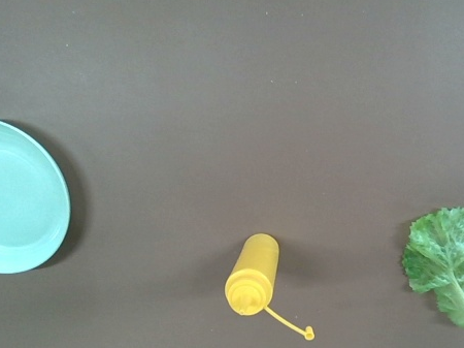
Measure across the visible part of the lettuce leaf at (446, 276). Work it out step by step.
True size ~ 13.9 cm
Opposite edges: (446, 313), (448, 209)
Size in pixels = sqrt((448 - 446)**2 + (313 - 209)**2) = 104 px
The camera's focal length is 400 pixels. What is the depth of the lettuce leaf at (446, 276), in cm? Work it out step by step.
Depth = focal length * true size / size in pixels = 400 * 13.9 / 104 = 53.5 cm
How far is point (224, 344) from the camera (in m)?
0.57
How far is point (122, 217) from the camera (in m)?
0.52
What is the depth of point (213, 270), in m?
0.54
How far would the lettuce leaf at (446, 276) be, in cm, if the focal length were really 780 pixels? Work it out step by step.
Depth = focal length * true size / size in pixels = 780 * 13.9 / 104 = 104.2 cm
